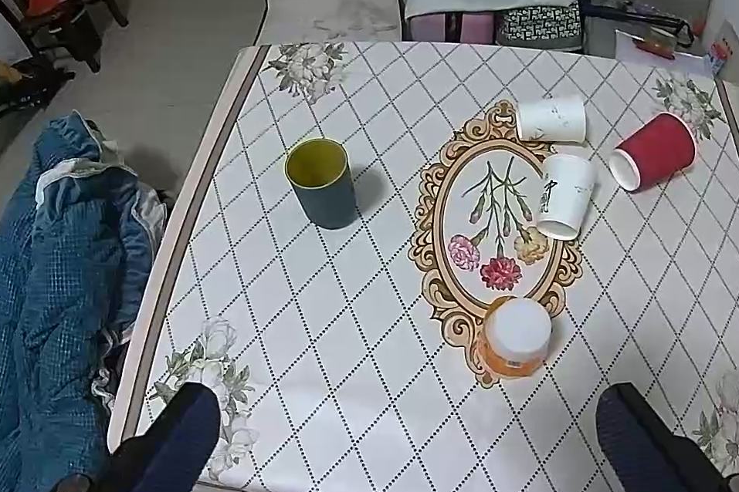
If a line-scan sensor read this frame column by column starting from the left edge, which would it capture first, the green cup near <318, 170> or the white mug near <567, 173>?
The green cup
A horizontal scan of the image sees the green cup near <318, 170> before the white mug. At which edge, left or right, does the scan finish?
Right
